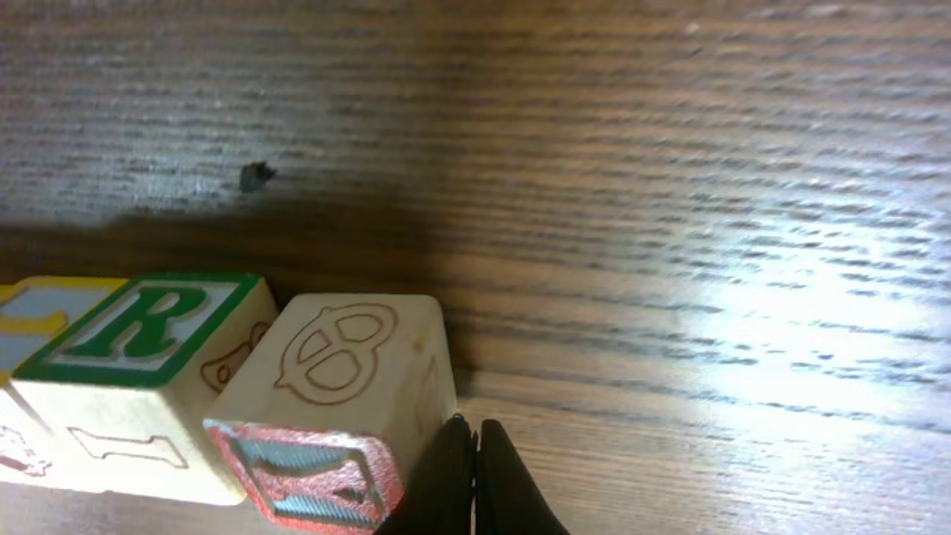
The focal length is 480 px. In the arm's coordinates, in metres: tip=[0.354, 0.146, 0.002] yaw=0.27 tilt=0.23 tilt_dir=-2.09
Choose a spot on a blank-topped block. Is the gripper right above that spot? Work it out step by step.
Blank-topped block: at (332, 409)
Where the gripper would land: (478, 403)
Offset right in the image ~ -0.018 m
Offset up in the image ~ 0.027 m
Image right, in the arm's axes = (cos(yaw), sin(yaw)) = (cos(0.27), sin(0.27)) = (0.964, 0.267)
Image up, in the arm's axes = (-sin(yaw), cos(yaw)) = (-0.267, 0.964)
Move = offset right * image right + offset up * image up = -0.018 * (0.964, 0.267) + 0.027 * (-0.267, 0.964) = (-0.025, 0.021) m
Target = tip + move = (0.354, 0.146) + (-0.025, 0.021) = (0.329, 0.167) m
Length of the move = sqrt((-0.025)**2 + 0.021**2) = 0.033 m
Lined up (within 0.02 m)? 0.033 >= 0.02, so no
